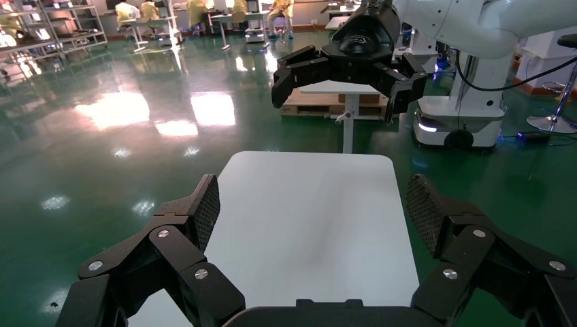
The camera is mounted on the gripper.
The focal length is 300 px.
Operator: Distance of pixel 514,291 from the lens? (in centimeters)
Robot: Approx. 9.7 cm
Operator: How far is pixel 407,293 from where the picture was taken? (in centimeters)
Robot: Approx. 58.2 cm
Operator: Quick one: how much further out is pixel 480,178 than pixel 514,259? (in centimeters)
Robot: Approx. 148.5 cm
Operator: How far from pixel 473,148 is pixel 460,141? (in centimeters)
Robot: Approx. 12.4 cm
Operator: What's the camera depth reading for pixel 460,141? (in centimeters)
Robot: Approx. 177.3 cm
